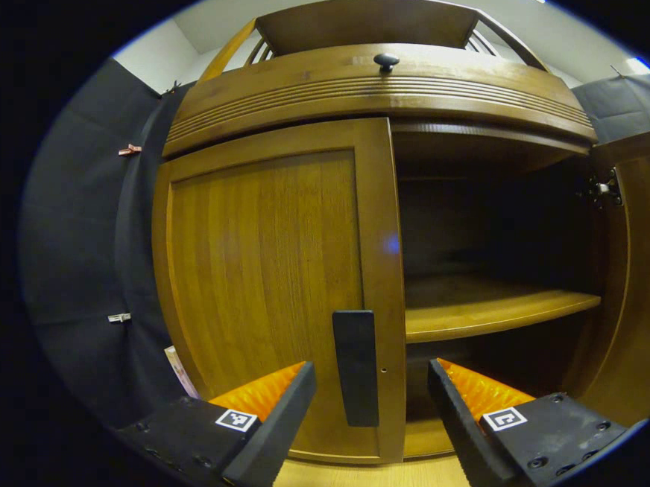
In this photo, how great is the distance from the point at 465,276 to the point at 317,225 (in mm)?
361

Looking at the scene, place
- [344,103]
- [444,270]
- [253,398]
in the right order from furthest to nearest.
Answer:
1. [444,270]
2. [344,103]
3. [253,398]

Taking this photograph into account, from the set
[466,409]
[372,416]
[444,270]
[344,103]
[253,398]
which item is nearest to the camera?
[466,409]

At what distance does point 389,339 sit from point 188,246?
0.23 meters

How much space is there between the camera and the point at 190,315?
0.23 meters

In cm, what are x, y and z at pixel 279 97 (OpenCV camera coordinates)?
(-6.0, -18.2, 21.5)

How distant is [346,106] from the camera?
0.646 feet

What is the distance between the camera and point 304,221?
20.6 cm

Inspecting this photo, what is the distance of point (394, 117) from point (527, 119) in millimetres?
153

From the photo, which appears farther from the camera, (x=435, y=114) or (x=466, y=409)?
(x=435, y=114)

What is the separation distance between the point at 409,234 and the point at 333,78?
1.413 feet

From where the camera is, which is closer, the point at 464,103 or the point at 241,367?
the point at 464,103

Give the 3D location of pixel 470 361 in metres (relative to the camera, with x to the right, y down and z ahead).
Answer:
(0.377, 0.366, 0.479)

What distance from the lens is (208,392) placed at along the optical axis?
23.7cm

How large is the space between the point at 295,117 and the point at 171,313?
282mm

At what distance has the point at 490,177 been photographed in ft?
1.41

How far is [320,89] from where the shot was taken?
0.676 feet

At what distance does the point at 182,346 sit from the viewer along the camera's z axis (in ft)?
0.77

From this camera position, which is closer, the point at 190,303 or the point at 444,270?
the point at 190,303

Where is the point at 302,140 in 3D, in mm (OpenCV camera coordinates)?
(-25, -109, 204)

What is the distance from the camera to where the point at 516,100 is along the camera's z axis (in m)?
0.15

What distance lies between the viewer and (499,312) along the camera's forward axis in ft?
0.61

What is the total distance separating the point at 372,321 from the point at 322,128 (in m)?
0.19
